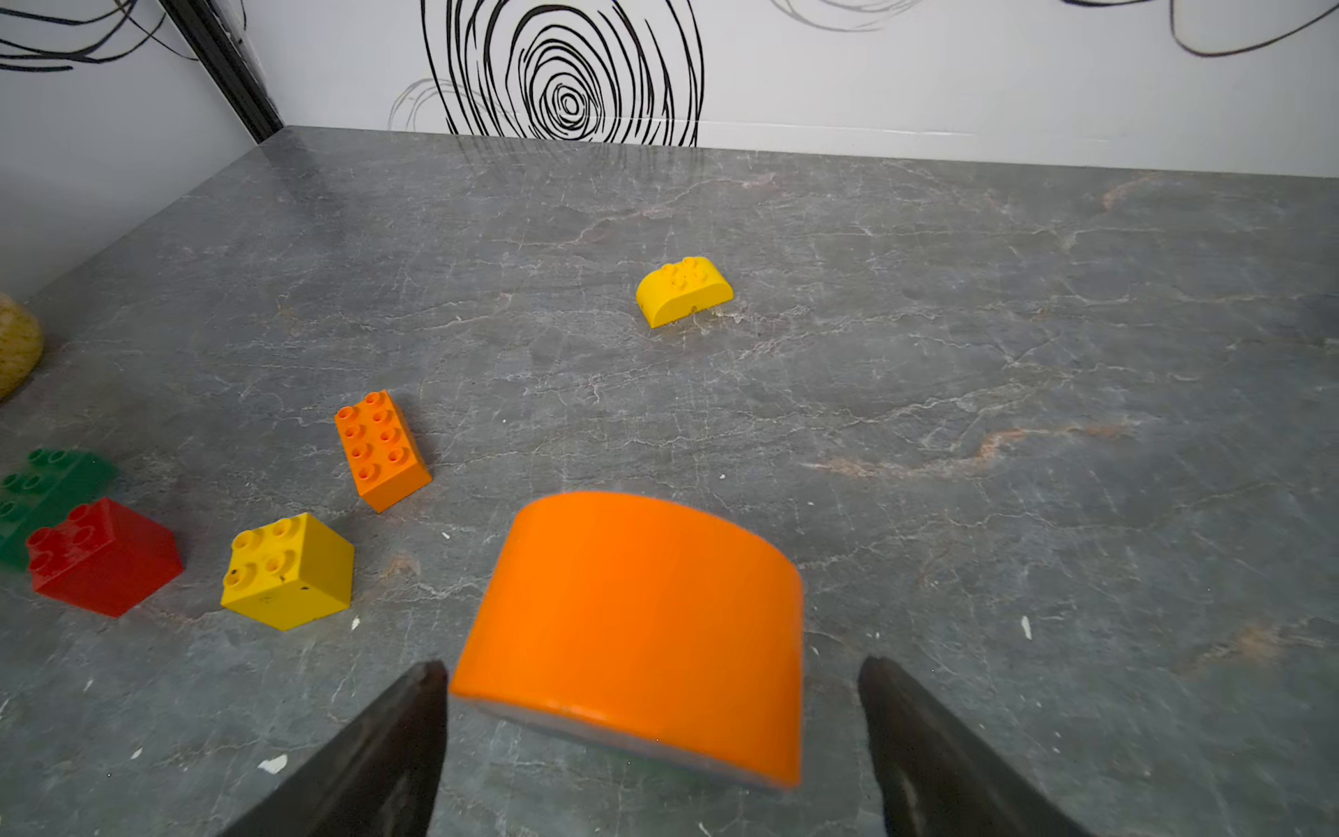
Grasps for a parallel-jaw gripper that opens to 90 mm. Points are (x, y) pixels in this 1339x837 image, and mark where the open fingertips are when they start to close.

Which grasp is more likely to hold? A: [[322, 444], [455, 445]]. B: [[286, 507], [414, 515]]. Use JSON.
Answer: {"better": "A", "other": "slips"}

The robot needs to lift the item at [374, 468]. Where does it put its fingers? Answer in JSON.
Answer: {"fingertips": [[340, 479], [430, 428]]}

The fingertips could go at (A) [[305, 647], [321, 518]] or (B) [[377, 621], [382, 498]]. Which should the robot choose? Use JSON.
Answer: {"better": "A", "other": "misses"}

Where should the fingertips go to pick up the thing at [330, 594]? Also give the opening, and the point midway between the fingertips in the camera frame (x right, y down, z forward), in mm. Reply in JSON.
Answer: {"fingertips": [[234, 614], [371, 533]], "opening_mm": 65, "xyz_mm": [-171, 70, 228]}

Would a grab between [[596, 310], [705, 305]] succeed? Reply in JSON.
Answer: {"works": false, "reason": "finger_hits_object"}

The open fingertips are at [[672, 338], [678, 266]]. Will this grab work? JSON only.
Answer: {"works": true}

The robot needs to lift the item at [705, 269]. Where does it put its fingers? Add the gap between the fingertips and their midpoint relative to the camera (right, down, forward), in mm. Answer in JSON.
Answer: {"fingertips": [[640, 276], [693, 331]], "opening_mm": 69, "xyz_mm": [6, -76, 330]}

